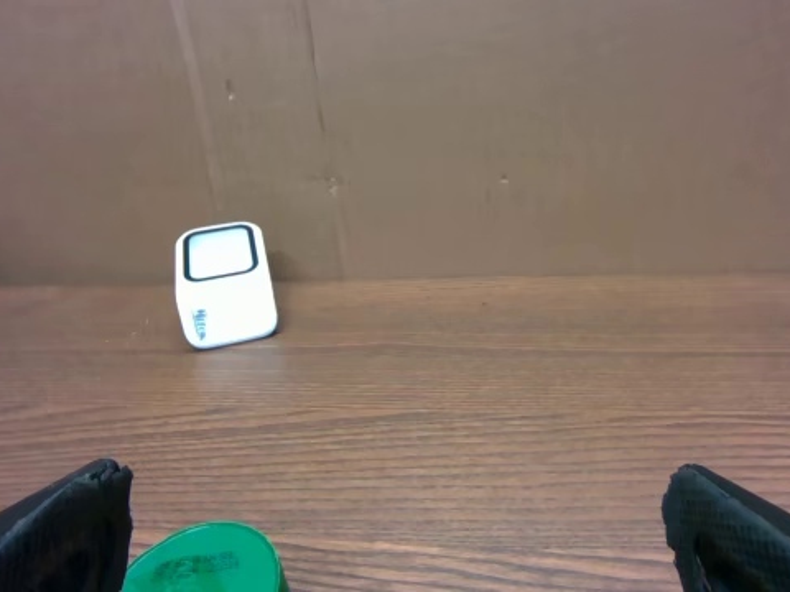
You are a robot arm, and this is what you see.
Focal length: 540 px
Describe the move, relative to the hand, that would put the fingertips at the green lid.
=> 7.7 centimetres left, 10.9 centimetres down, 7.3 centimetres forward
